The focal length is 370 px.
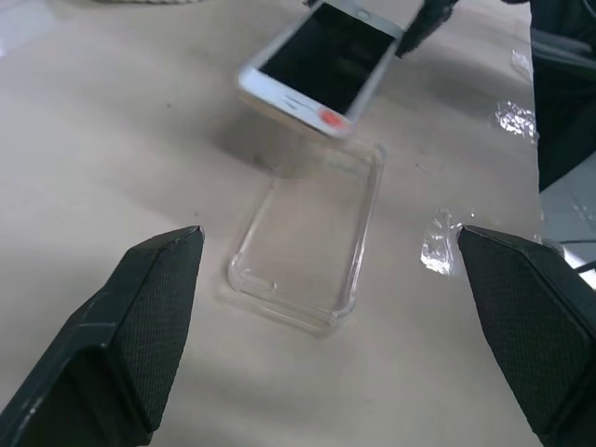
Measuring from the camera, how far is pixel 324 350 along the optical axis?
14.5 cm

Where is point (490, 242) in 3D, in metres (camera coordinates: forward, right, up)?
(0.084, 0.044, -0.004)

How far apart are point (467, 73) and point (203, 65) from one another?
0.219 meters

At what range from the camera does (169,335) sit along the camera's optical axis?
78 millimetres

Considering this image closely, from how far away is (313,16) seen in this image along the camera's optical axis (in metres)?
0.213

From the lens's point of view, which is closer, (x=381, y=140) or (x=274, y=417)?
(x=274, y=417)

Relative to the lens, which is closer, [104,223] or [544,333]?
[544,333]

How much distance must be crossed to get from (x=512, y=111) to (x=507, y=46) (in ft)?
0.367

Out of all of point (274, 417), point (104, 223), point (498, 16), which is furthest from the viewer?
point (498, 16)

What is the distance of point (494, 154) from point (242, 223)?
184 millimetres

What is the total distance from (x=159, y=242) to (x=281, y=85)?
0.112 metres

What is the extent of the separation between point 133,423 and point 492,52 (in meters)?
0.400

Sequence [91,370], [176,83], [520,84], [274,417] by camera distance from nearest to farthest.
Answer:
1. [91,370]
2. [274,417]
3. [176,83]
4. [520,84]

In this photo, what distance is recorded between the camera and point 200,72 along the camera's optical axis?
0.231m

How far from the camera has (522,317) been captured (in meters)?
0.072

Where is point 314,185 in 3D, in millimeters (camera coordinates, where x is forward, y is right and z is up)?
(201, 9, 21)

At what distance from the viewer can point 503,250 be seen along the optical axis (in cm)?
7.9

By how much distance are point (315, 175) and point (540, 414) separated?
6.14 inches

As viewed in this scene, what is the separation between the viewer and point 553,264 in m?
0.070

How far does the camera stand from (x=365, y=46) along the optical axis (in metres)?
0.206

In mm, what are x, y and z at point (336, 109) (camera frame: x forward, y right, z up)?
(167, 17, 52)

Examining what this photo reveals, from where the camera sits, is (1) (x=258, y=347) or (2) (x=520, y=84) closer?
(1) (x=258, y=347)

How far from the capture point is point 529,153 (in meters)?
0.260
